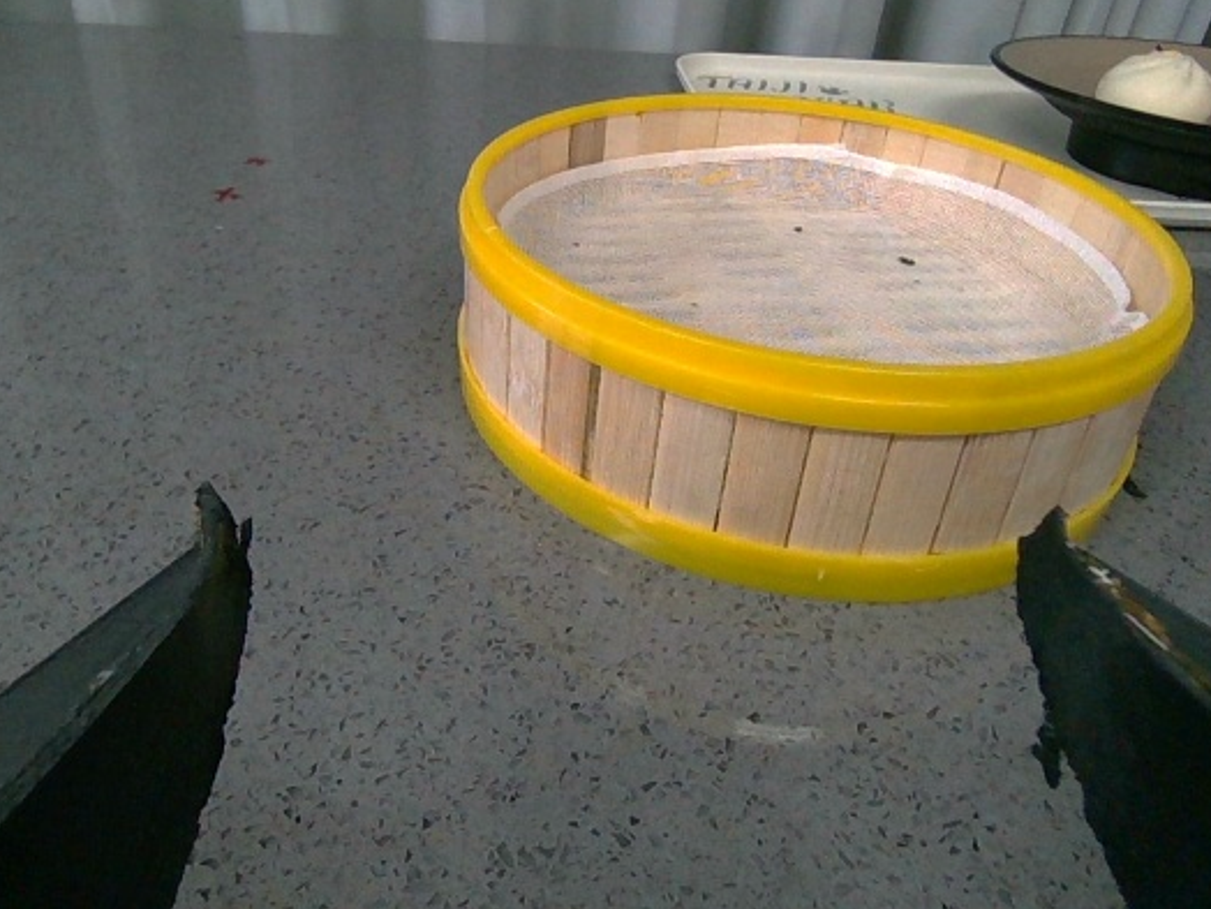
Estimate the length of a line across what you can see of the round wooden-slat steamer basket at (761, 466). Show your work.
Real size ≈ 18.1 cm
Opposite edges: (465, 299), (1149, 397)
Size in the image = √((1149 - 465)² + (397 - 299)²) = 691 px
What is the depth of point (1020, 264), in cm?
33.4
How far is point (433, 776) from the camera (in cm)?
18.6
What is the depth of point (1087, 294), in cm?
30.4
